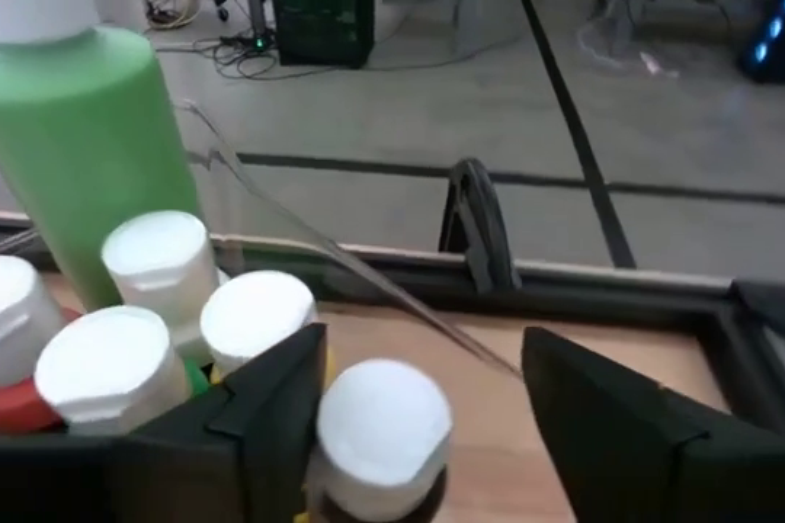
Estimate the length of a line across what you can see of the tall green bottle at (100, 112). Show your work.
Actual size ≈ 4.9 cm
Endpoints: (2, 175), (161, 74)
Apparent size = √((161 − 2)² + (175 − 74)²) = 188 px
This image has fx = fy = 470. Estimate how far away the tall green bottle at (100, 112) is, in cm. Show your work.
Distance from the camera = focal length × actual size ÷ apparent size = 470 × 4.9 ÷ 188 = 12.2 cm
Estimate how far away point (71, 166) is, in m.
0.120
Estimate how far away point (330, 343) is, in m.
0.230
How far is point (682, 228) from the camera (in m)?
1.655
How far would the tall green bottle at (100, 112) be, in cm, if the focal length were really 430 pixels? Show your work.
Distance from the camera = focal length × actual size ÷ apparent size = 430 × 4.9 ÷ 188 = 11.2 cm
